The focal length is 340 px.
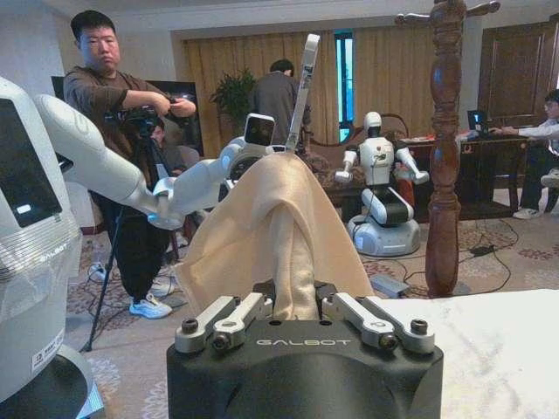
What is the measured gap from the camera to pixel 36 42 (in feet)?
11.309

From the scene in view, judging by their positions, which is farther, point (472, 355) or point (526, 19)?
point (526, 19)

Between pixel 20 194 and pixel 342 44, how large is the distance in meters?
5.128

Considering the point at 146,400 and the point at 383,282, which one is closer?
the point at 146,400

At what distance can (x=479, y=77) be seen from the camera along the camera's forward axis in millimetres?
4282

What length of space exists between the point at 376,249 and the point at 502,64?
3323 millimetres

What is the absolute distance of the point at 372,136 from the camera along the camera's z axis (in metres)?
2.850

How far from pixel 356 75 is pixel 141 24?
2.918 meters

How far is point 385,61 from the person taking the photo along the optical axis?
481.5cm

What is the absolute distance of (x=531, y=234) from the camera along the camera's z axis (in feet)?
9.629

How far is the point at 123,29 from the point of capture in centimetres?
407.2

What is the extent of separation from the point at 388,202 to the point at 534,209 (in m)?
1.804

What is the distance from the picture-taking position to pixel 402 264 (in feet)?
8.522

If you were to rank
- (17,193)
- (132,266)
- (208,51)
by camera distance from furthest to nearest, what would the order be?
1. (208,51)
2. (132,266)
3. (17,193)

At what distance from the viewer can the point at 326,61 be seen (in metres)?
4.812

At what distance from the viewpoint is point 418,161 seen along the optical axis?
10.460 ft

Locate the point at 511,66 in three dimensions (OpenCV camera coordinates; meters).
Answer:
(2.941, -1.814, 4.207)

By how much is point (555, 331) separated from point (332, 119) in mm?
4500

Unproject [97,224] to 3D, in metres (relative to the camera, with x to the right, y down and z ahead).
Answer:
(-2.008, 0.144, 3.829)

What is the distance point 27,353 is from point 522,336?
900 millimetres

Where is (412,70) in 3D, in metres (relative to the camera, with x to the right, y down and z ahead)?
(1.955, -2.024, 4.826)

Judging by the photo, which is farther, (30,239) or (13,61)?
(13,61)

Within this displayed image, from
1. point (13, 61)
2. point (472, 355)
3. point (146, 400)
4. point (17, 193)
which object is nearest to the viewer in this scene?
point (17, 193)
